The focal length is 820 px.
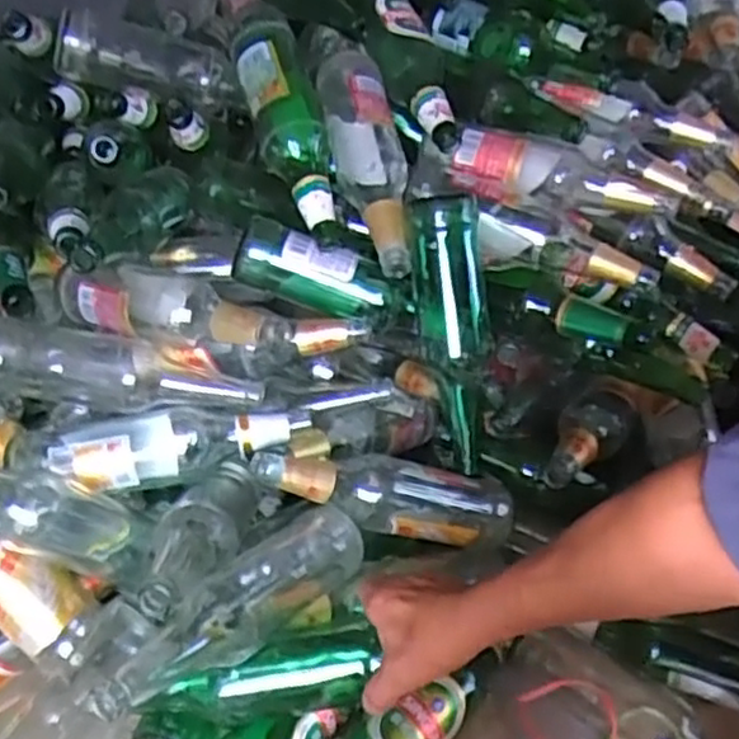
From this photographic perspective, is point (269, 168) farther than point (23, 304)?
Yes

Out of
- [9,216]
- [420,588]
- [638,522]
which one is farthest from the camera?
[9,216]

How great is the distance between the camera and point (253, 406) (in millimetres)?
752

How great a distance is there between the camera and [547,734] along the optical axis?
0.751 m

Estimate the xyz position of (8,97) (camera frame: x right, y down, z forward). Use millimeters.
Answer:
(-377, -284, 852)

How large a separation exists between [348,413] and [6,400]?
0.312m

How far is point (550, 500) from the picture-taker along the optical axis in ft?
2.786

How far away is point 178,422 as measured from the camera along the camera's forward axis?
0.743 meters

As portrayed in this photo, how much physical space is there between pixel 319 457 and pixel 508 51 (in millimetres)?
518

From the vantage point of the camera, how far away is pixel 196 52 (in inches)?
33.43

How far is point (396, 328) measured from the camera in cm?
83.2

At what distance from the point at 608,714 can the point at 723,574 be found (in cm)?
39.2

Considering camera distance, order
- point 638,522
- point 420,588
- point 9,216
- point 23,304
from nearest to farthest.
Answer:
point 638,522 < point 420,588 < point 23,304 < point 9,216

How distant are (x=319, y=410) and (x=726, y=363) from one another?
0.406m

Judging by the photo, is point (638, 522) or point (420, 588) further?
point (420, 588)

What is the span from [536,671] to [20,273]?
60.1 centimetres

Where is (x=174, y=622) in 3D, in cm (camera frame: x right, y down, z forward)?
(-15.0, 19.4, 62.9)

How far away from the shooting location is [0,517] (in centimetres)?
66.4

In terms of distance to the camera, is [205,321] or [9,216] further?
[9,216]

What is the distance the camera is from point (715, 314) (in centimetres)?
90.8

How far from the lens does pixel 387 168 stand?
31.28 inches

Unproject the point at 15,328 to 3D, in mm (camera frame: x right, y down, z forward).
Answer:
(-328, -38, 757)

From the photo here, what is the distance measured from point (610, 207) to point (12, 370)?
0.602 m
